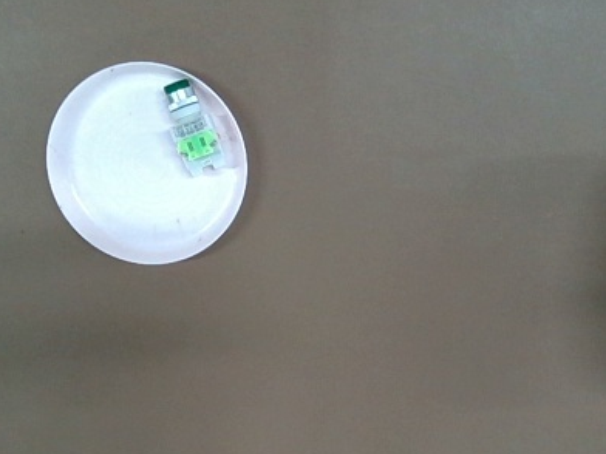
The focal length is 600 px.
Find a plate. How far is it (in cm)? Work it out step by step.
Pixel: (122, 187)
Opposite edges: (146, 62), (146, 263)
Apparent span = 263 − 62 = 201 px
Actual span ≈ 18.4 cm
Depth = focal length × actual span ÷ apparent span = 600 × 18.4 ÷ 201 = 54.9 cm
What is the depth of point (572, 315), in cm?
60.2
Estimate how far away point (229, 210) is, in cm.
56.6
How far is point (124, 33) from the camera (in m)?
0.535
